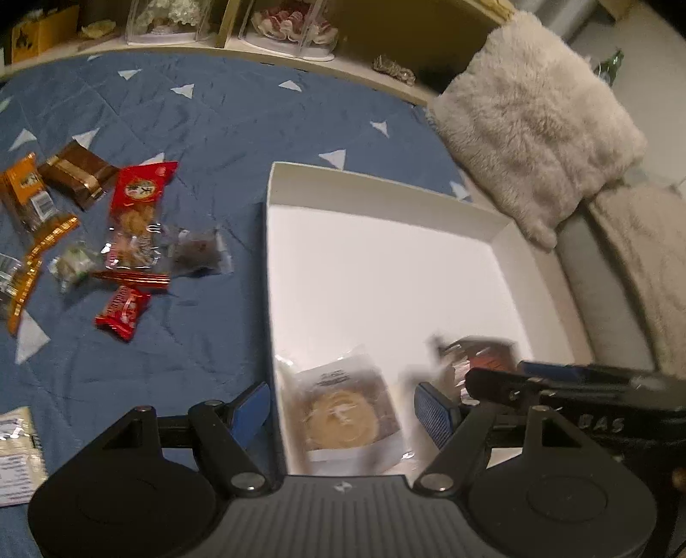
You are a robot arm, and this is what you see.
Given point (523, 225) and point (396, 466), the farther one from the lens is point (523, 225).
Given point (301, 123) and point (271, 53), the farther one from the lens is point (271, 53).
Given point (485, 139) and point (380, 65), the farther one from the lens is point (380, 65).
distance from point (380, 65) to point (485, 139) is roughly 0.30m
